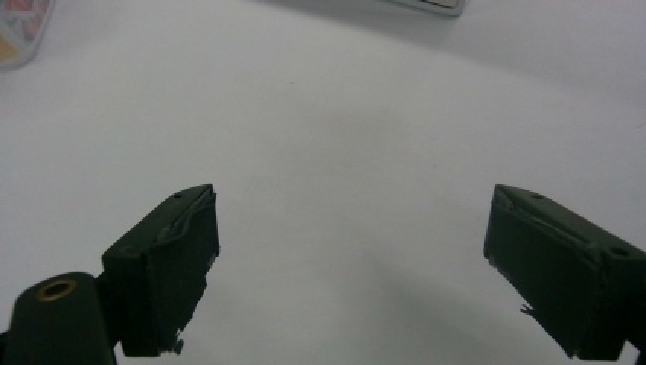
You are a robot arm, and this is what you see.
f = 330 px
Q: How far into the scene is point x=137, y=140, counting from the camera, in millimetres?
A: 177 millimetres
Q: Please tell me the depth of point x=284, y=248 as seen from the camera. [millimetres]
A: 145 millimetres
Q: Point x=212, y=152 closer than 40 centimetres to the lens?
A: Yes
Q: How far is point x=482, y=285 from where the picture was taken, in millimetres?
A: 134 millimetres
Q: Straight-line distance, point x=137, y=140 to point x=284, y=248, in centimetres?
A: 10 centimetres
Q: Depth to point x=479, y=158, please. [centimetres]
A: 16 centimetres
